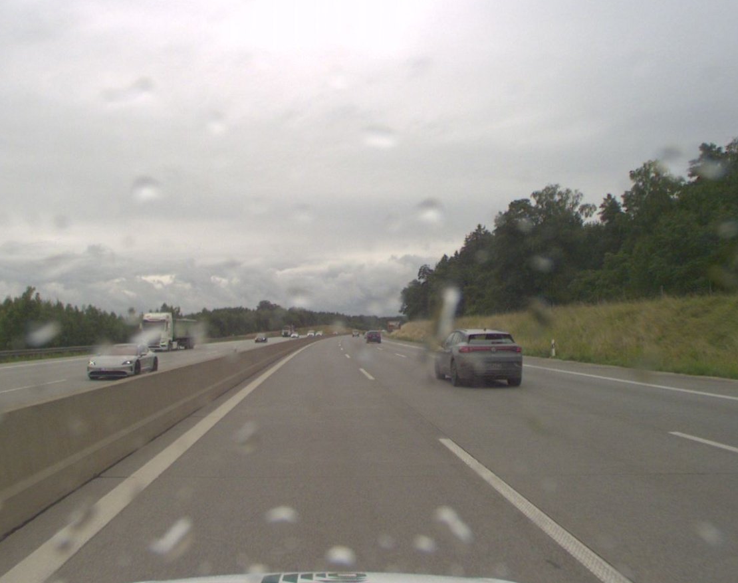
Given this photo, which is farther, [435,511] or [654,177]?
[654,177]

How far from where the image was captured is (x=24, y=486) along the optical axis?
503cm

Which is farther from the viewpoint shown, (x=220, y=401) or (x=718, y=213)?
(x=718, y=213)

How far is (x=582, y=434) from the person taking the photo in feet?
31.7

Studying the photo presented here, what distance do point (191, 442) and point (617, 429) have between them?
636cm

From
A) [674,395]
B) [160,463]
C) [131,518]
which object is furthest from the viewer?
[674,395]

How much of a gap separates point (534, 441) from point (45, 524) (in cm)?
640

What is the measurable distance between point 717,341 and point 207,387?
947 inches

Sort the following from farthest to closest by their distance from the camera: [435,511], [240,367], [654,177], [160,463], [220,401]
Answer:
[654,177]
[240,367]
[220,401]
[160,463]
[435,511]

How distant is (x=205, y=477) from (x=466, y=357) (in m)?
11.0

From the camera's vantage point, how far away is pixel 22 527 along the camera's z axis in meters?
4.68

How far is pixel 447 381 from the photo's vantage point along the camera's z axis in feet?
63.6

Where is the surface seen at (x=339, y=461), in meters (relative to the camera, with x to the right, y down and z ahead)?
(-0.38, 1.96, 7.39)

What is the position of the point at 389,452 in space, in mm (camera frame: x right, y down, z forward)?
(213, 2016, 8088)

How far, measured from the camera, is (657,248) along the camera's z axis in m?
55.3

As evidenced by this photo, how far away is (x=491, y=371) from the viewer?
16.0m

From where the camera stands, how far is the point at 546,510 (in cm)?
543

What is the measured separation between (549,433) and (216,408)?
6.41m

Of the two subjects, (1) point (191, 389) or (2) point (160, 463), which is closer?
(2) point (160, 463)

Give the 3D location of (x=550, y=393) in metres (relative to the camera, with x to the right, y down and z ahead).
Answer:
(4.21, 2.43, 15.72)

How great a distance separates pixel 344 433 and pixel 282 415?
245 centimetres

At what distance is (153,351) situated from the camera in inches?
1120

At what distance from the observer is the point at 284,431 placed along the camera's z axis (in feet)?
31.9
